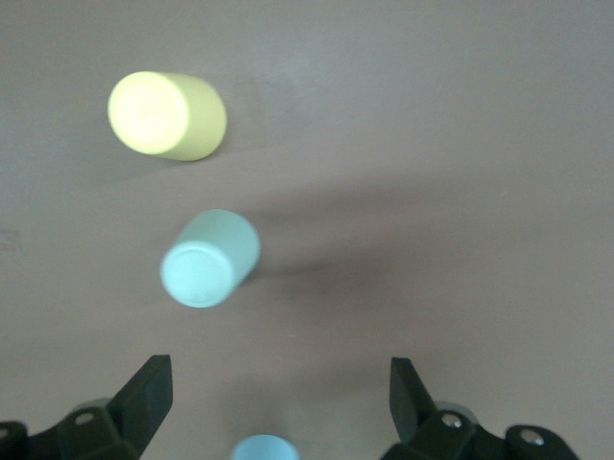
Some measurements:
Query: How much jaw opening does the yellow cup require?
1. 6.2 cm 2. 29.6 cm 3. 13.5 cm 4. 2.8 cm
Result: 1
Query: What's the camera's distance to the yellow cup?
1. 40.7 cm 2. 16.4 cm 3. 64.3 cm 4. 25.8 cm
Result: 4
